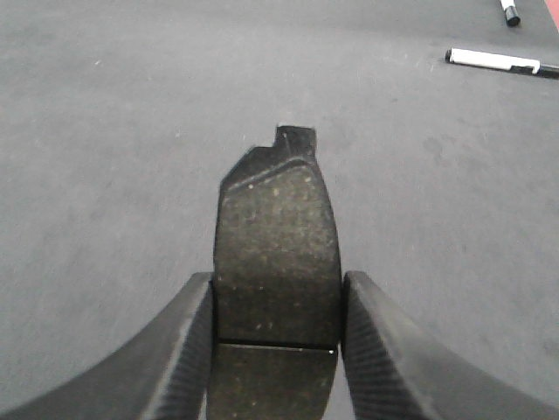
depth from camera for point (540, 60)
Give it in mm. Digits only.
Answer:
563
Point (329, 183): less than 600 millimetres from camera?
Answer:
yep
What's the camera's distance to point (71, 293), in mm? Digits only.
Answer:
320
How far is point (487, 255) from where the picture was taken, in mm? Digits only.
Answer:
357
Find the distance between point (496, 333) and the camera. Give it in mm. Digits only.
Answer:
310
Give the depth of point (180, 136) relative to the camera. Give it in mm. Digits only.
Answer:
454
